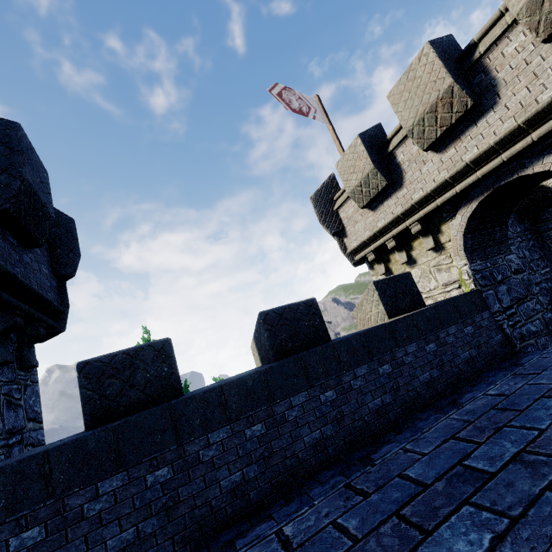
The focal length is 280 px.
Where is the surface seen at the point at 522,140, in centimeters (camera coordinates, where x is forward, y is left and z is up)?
(547, -488, 269)

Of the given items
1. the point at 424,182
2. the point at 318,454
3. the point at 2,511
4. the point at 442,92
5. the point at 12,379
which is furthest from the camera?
the point at 424,182

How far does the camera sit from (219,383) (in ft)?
14.9

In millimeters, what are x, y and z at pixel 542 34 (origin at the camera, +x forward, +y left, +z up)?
(4648, -4481, 4075)

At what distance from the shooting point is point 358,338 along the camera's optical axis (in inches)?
205

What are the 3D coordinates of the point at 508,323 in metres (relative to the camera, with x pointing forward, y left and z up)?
(6.78, -5.71, -1.15)

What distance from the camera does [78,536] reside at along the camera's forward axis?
10.1 feet

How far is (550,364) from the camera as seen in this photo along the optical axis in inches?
93.0

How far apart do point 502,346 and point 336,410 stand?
4739 millimetres

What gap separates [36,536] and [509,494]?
4397mm

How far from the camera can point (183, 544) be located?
3336mm

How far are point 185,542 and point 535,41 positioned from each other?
9.51m

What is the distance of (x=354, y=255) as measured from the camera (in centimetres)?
1031

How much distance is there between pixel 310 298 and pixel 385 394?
225cm

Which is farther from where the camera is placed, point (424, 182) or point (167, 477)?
point (424, 182)

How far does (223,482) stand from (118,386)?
2069 mm

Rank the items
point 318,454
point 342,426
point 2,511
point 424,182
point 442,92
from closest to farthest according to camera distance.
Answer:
point 2,511
point 318,454
point 342,426
point 442,92
point 424,182

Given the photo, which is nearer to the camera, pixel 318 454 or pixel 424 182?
pixel 318 454

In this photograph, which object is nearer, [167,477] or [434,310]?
[167,477]

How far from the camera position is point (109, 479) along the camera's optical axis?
331 cm

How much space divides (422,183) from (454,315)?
3519 mm

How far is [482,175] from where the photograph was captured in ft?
20.1

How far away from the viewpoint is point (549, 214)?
1153cm
